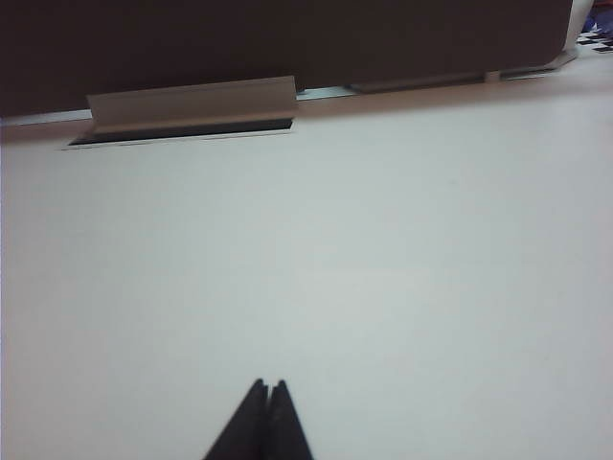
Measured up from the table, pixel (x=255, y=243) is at 0cm.
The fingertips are 14cm off the table.
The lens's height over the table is 23cm.
